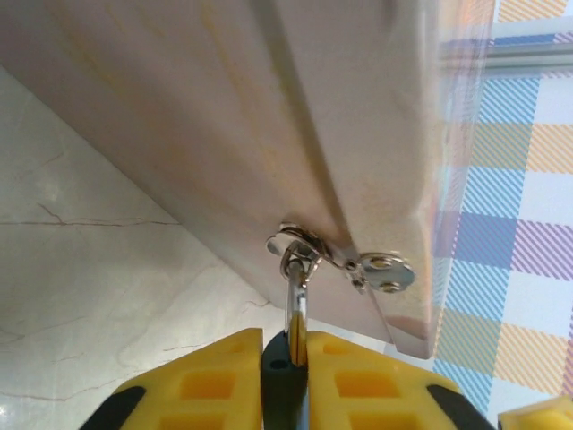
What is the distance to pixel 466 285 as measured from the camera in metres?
0.61

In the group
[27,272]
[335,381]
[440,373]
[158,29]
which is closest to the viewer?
[158,29]

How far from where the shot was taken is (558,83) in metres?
0.62

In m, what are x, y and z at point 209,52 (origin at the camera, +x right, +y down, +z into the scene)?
(-0.009, -0.021, 0.045)

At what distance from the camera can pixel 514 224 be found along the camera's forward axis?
0.60 metres

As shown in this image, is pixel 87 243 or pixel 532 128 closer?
pixel 87 243

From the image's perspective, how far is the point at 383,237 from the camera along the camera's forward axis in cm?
6.9

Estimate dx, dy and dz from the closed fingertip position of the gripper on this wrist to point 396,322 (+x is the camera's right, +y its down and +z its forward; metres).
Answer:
(0.040, 0.003, 0.031)

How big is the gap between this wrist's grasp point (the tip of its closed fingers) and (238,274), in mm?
75

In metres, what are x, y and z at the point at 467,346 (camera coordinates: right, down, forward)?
(0.316, 0.221, 0.591)

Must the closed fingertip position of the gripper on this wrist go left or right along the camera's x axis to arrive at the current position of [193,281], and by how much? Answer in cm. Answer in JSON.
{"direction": "left", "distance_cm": 3.6}

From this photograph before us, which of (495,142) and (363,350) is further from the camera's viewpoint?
(495,142)

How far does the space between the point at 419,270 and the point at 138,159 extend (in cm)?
7.2

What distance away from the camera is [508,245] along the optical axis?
0.60 metres

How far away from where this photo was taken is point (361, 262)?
0.08 metres

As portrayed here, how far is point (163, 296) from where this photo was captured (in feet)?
0.41

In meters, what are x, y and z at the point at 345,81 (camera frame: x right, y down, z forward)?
(0.007, -0.016, 0.041)

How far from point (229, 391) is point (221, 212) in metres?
0.05

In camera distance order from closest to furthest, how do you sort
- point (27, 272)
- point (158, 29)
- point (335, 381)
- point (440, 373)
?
point (158, 29), point (335, 381), point (27, 272), point (440, 373)

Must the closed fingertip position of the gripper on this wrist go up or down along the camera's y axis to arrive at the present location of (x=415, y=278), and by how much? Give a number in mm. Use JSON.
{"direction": "up", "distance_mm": 21}

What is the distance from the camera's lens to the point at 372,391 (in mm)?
69

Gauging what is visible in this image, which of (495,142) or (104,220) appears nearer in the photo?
(104,220)

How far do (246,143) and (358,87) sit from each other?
0.02 meters

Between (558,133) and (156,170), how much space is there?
0.74 meters

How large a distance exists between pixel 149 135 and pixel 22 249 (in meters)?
0.04

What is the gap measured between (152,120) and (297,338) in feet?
0.18

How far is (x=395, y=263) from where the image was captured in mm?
76
